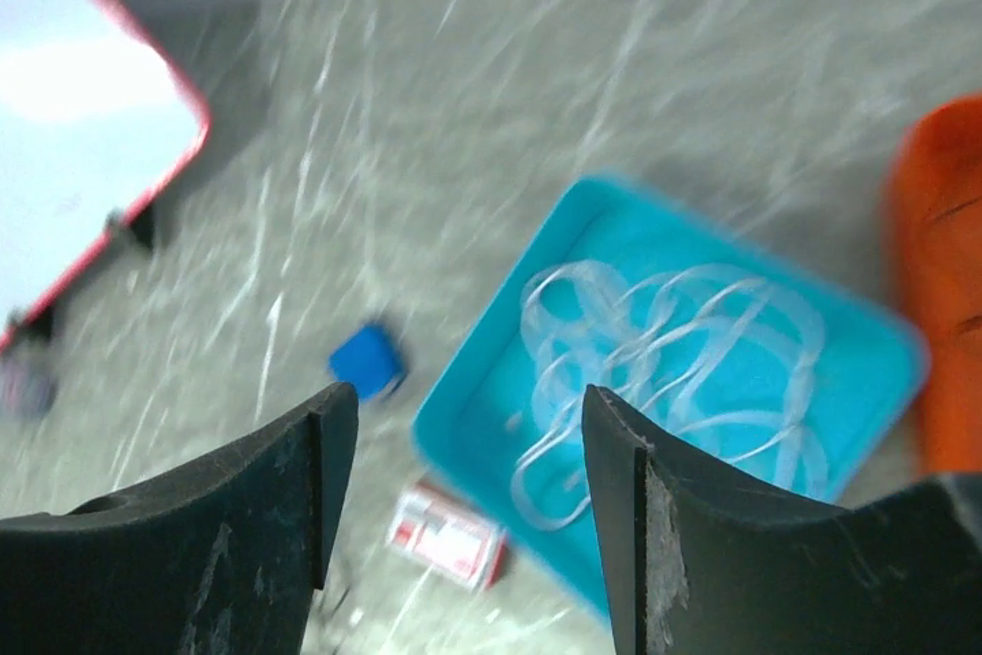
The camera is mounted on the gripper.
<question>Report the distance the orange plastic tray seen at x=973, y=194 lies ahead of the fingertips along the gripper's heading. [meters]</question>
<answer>0.155 m</answer>
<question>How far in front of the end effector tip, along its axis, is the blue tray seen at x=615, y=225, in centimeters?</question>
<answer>19.6 cm</answer>
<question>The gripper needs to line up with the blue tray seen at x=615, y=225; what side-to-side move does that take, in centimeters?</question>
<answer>Right 8.0 cm</answer>
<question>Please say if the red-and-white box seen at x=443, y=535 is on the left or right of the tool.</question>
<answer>Left</answer>
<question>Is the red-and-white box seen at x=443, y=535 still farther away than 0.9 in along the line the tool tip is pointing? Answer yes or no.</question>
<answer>Yes</answer>
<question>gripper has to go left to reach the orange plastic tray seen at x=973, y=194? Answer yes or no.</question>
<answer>No</answer>
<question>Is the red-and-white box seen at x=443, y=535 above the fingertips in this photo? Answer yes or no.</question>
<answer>No</answer>
